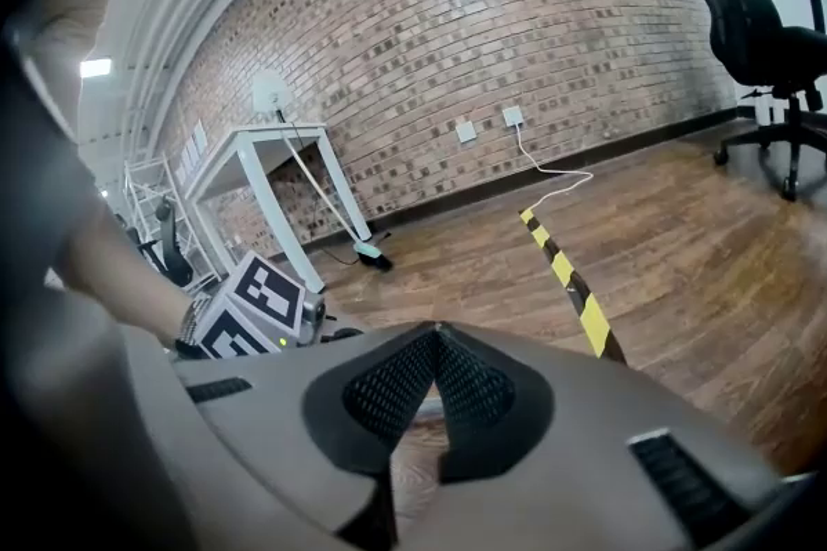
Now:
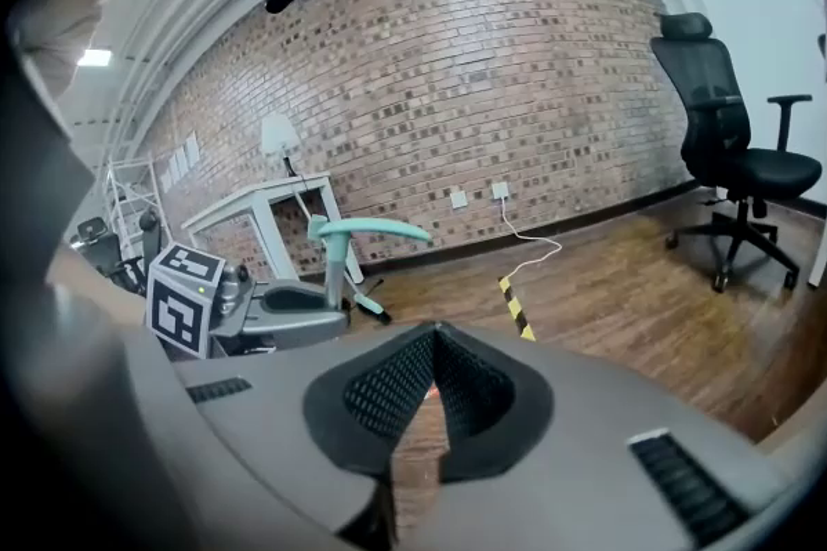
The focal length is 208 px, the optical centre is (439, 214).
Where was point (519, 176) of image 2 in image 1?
[533, 98]
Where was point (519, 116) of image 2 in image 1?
[523, 33]
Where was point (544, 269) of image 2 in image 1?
[575, 197]
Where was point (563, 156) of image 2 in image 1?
[581, 74]
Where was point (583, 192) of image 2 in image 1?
[610, 115]
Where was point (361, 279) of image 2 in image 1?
[368, 236]
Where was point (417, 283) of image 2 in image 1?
[426, 230]
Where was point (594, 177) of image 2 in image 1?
[620, 98]
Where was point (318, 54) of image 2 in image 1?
[304, 13]
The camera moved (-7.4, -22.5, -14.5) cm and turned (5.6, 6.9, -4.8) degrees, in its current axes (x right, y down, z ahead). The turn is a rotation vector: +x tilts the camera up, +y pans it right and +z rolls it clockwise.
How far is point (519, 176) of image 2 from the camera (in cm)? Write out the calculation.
In image 1: (533, 98)
Lens distortion: too large to triangulate
Estimated depth ≈ 116.7 cm
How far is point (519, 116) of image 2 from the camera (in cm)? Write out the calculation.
In image 1: (523, 33)
Lens distortion: too large to triangulate
Estimated depth ≈ 108.5 cm
